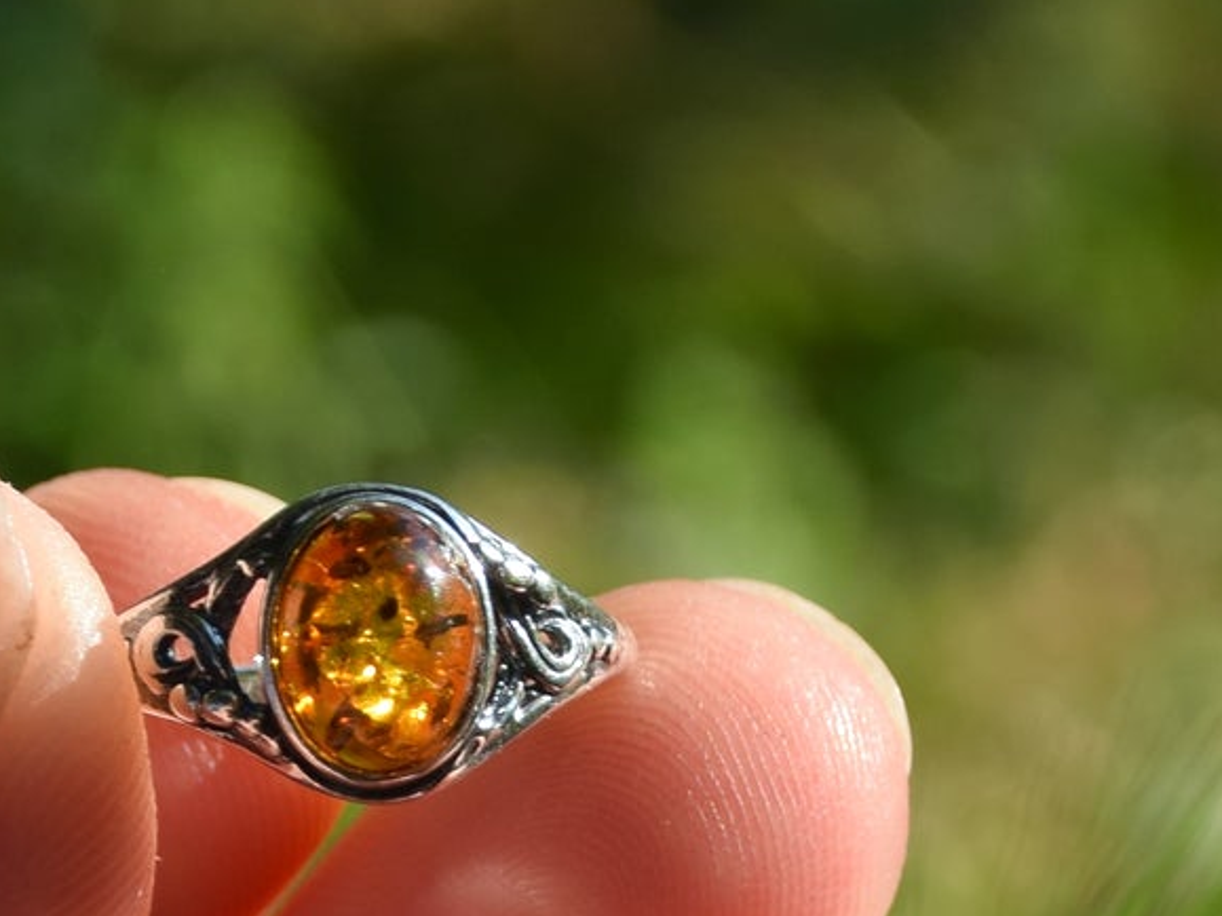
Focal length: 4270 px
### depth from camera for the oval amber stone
5.9 inches

